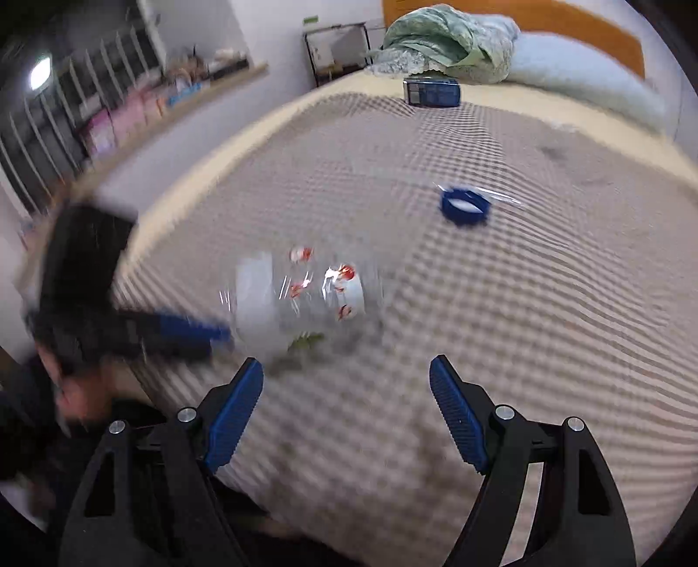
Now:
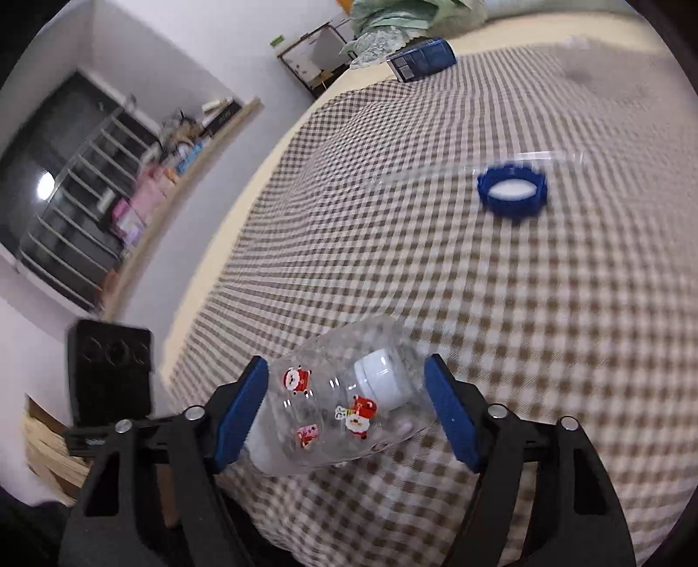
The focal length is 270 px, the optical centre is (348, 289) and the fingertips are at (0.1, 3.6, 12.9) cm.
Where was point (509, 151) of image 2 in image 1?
[471, 183]
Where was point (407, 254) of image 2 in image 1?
[371, 224]
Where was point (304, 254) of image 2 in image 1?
[282, 207]
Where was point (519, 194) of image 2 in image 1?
[469, 209]
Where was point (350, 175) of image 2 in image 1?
[339, 158]
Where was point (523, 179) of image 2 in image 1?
[473, 204]
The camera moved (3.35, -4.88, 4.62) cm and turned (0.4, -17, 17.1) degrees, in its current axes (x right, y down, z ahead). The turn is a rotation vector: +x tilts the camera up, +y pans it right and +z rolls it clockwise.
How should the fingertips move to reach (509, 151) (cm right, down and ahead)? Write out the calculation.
In image 1: (471, 183)
Lens distortion: too large to triangulate
Estimated depth ≈ 17.7 cm
Right of the camera ≈ 13.8 cm
Down from the camera ≈ -11.8 cm
From the fingertips = (right, down, depth) - fingertips = (13.8, -11.8, 17.7) - (0.1, 3.6, 12.9) = (13.7, -15.4, 4.8) cm
Would the fingertips close on that exact spot? no
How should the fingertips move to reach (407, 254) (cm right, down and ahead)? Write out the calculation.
In image 1: (371, 224)
Lens distortion: small
Corrected for the turn = (371, 224) rotated by (-0.4, 17, -17.1) degrees = (433, 206)
Parallax in y = 206 - 254 = -48 px
Pixels from centre = 206 - 289 = -83 px
Depth = (focal length · move down - pixels from centre · move ahead) / parallax = (270 · (-4.88) - (-83) · 4.62) / (-48) = (-1317.6 - (-383.46)) / (-48) = -934.14 / (-48) = 19.5 cm
Right of the camera ≈ 4.4 cm
Down from the camera ≈ -2.6 cm
From the fingertips = (right, down, depth) - fingertips = (4.4, -2.6, 19.5) - (0.1, 3.6, 12.9) = (4.3, -6.2, 6.6) cm
Would the fingertips close on that exact spot? no
